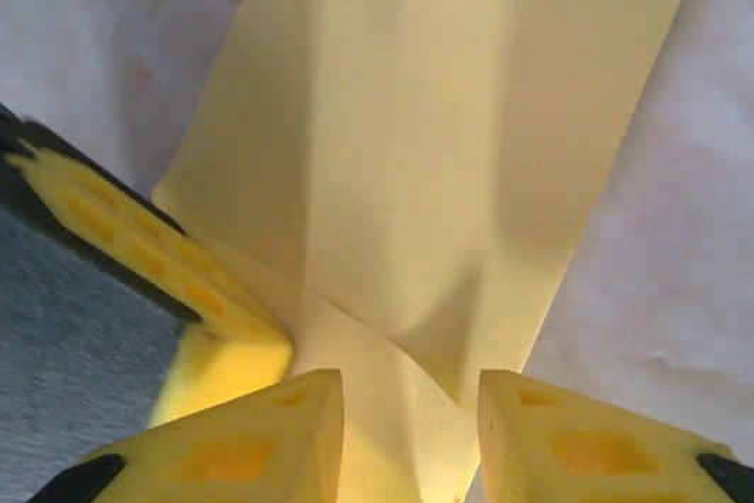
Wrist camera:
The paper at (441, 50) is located 7.0 cm from the end effector's fingertips.
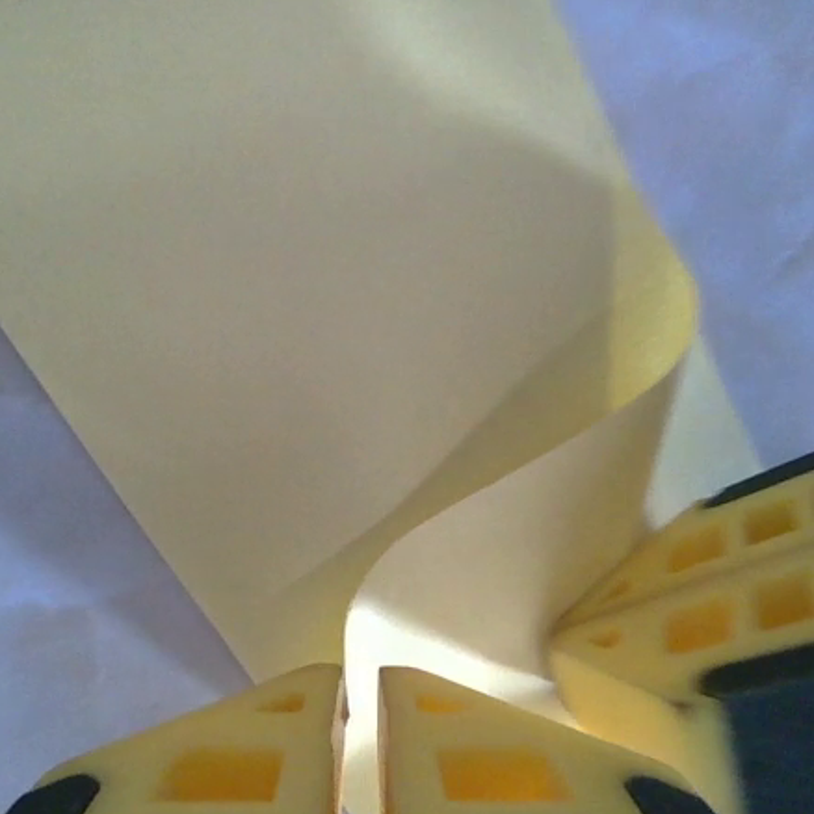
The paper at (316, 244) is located 6.4 cm from the end effector's fingertips.
